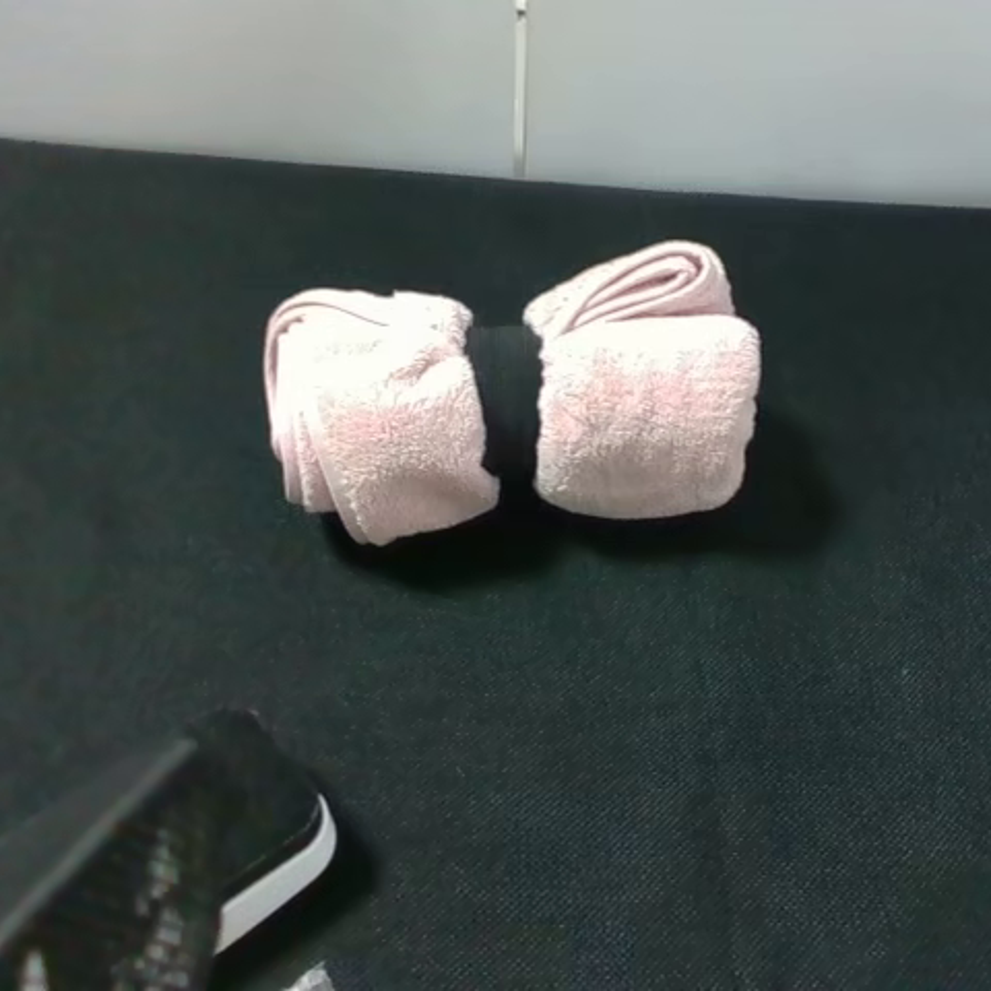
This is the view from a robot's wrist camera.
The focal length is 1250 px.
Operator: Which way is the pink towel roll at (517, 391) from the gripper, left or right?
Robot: left
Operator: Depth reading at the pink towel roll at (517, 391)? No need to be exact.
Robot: roughly 18 inches
